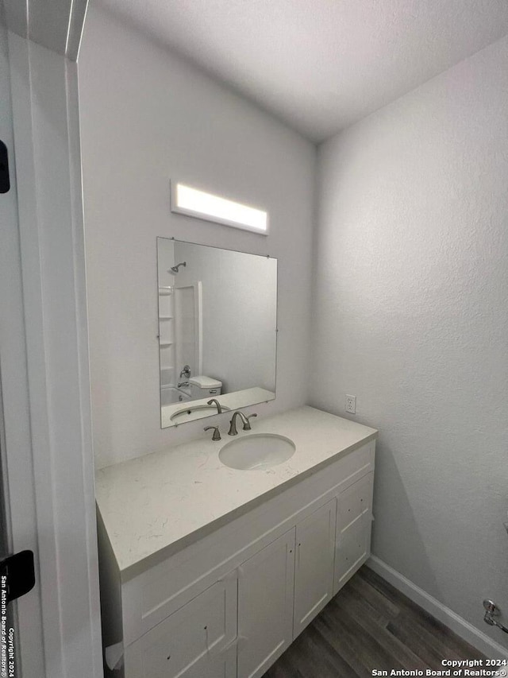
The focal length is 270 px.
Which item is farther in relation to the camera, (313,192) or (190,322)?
(313,192)

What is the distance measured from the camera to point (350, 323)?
169 cm

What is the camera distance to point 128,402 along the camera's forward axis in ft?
3.97

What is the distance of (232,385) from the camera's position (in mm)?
1572

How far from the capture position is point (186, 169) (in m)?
1.29

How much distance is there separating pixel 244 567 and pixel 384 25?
212 centimetres

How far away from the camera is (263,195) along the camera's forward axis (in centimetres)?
159

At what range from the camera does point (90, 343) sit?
1099 mm

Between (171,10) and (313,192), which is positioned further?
(313,192)

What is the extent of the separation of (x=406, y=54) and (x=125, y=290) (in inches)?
62.9

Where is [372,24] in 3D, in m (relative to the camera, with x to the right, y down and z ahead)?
(0.47, -1.24, 1.07)

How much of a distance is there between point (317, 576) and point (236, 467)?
602mm

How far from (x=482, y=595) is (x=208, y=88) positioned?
272cm

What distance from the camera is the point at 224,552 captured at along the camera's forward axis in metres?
0.92

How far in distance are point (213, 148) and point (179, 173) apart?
0.83 feet

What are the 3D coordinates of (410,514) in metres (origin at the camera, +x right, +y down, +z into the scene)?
(0.84, 0.95, 1.46)

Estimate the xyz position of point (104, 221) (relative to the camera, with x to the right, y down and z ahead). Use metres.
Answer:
(-0.61, -0.48, 1.11)

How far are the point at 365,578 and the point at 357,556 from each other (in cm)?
18

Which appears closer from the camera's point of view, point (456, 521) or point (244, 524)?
point (244, 524)

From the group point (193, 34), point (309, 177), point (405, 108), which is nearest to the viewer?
point (193, 34)

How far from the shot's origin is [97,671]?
612mm

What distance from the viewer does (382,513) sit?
1581 mm

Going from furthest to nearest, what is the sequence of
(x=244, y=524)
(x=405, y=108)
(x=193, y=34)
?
(x=405, y=108) > (x=193, y=34) > (x=244, y=524)
